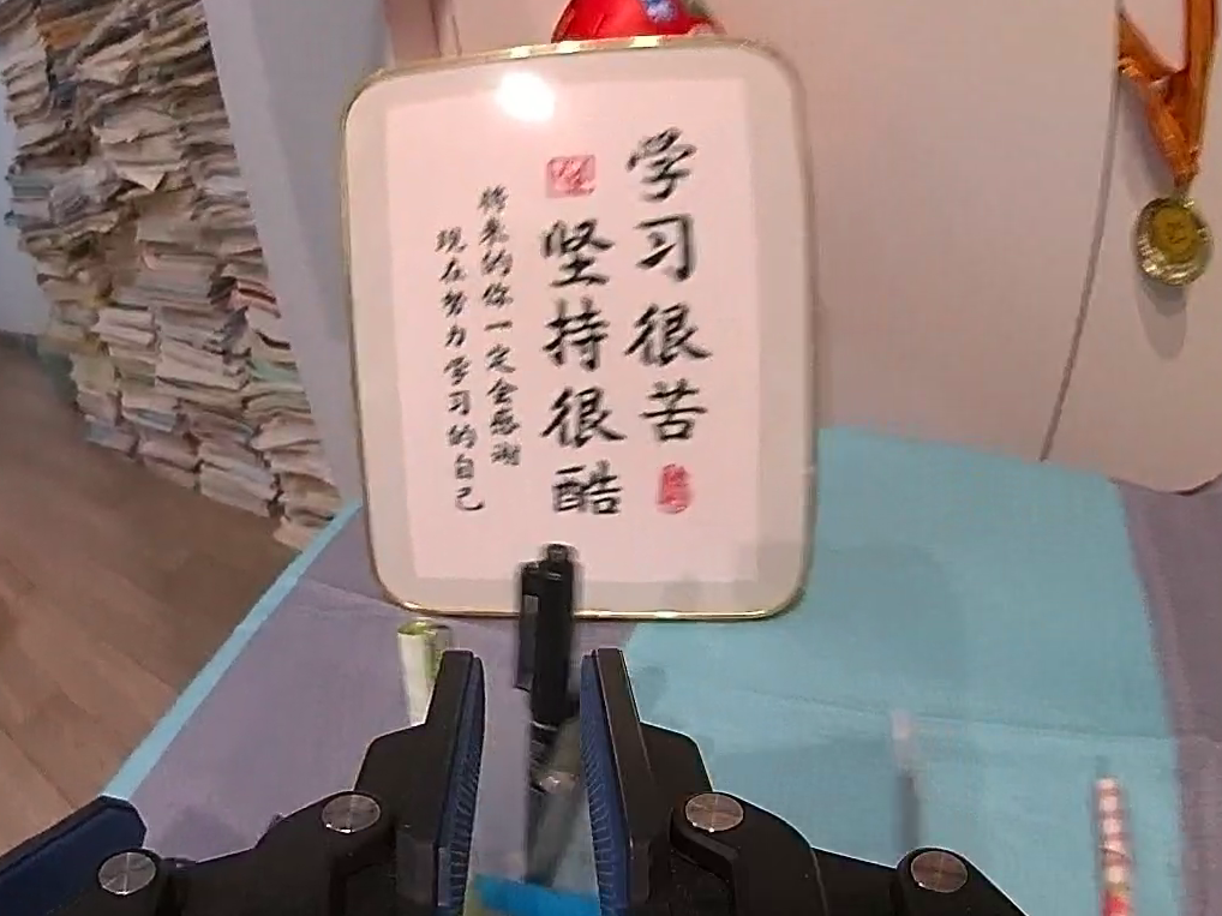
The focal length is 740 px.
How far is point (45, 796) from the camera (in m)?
0.815
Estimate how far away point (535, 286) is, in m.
0.290
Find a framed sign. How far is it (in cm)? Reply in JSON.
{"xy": [577, 232], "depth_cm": 28.3}
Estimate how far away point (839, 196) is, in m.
0.490
